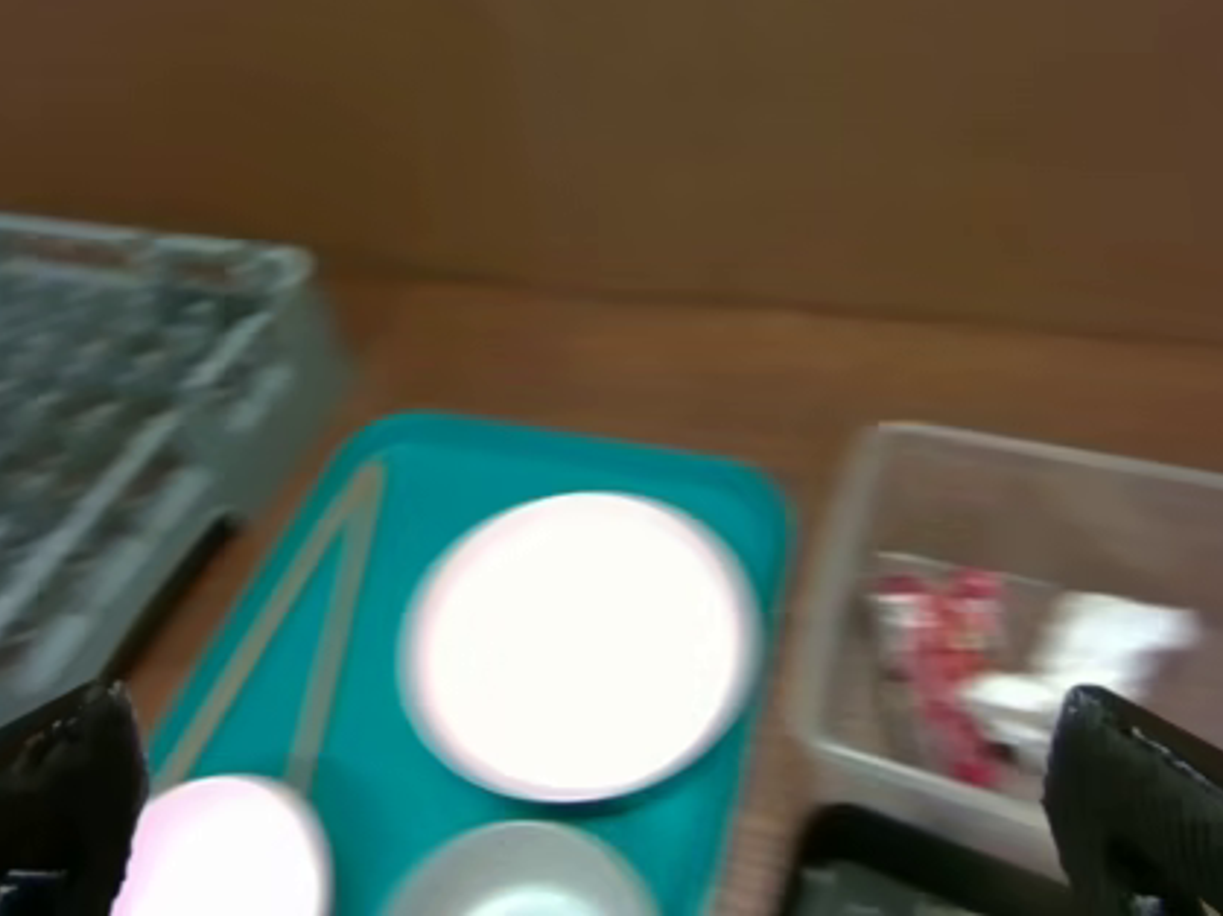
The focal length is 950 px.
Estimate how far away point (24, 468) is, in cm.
66.0
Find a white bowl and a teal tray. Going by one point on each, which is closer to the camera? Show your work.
White bowl: at (582, 625), depth ~ 53.0 cm
Teal tray: at (465, 465), depth ~ 64.0 cm
Comparison: 53.0 < 64.0
Closer to the camera: white bowl
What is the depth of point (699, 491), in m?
0.592
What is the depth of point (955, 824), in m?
0.382
